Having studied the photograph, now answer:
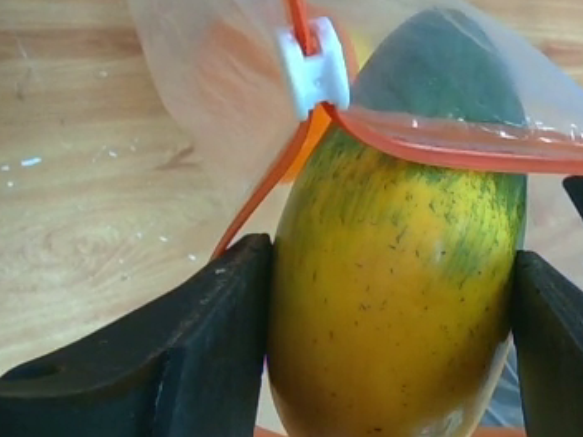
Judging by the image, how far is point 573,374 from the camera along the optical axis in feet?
0.29

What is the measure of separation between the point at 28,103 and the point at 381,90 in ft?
0.75

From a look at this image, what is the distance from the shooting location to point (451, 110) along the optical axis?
0.13m

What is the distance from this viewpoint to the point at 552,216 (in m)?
0.60

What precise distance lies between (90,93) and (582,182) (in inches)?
9.54

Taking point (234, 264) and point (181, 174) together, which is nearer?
point (234, 264)

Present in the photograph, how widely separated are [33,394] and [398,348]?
72 millimetres

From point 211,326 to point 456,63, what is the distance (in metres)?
0.08

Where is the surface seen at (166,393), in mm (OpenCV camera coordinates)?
(-15, 21, 84)

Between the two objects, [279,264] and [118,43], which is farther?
[118,43]

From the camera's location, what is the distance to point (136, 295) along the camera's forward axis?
36.7 centimetres

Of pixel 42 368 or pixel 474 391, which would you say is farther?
pixel 474 391

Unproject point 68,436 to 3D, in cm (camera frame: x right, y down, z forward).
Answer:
(-1.9, 1.9, 6.1)

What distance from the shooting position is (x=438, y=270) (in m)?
0.12

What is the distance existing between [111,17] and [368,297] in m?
0.26

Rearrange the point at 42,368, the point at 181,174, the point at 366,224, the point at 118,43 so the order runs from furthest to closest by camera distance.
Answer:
1. the point at 181,174
2. the point at 118,43
3. the point at 366,224
4. the point at 42,368

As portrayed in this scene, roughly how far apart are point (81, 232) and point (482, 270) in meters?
0.26

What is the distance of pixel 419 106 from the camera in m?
0.13

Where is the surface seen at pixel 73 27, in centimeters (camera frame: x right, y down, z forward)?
(-10.2, -9.1, 32.2)

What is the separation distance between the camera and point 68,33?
1.053 feet

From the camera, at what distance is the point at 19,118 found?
0.32 metres

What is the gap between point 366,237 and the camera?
0.402ft

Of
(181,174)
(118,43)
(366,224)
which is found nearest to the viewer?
(366,224)
